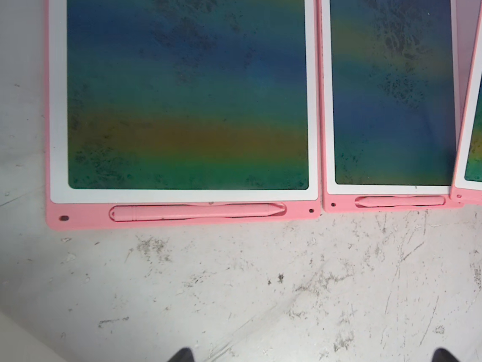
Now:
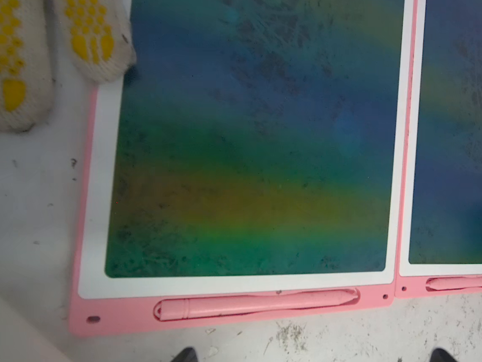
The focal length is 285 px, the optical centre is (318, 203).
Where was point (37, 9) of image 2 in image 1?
out of view
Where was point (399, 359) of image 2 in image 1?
[280, 275]
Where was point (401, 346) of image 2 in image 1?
[282, 264]
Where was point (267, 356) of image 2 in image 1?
[128, 265]
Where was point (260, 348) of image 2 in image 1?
[120, 257]
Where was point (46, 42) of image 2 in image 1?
out of view
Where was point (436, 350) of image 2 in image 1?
on the gripper
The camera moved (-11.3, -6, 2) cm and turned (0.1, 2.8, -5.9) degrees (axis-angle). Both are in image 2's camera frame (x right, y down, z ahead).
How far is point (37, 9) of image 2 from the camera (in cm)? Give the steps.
In image 1: out of view, so can't triangulate
Depth by eye ≈ 11.5 cm
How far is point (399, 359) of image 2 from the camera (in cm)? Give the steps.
In image 1: (280, 275)
Lens distortion: small, but non-square pixels can throw off triangulation
Depth by eye ≈ 22.2 cm
